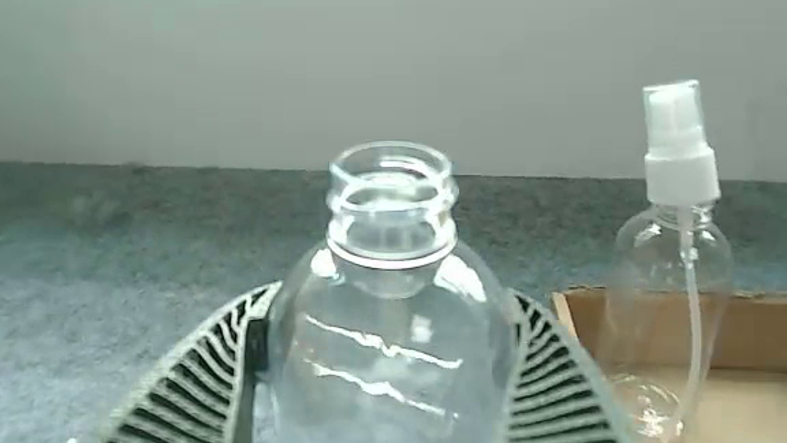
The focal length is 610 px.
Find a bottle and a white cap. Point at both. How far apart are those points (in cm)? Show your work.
Bottle: at (394, 323), depth ≈ 10.9 cm
White cap: at (679, 162), depth ≈ 21.3 cm
Gap in the image plane ≈ 10.8 cm
Depth gap = 21.3 − 10.9 = 10.4 cm
Total distance = √(gap in the image plane² + depth gap²) = √(10.8² + 10.4²) = 15.0 cm
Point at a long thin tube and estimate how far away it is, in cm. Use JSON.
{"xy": [685, 216], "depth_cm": 21.7}
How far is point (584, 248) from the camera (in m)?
0.387
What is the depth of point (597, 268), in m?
0.367
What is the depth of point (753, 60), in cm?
41.3
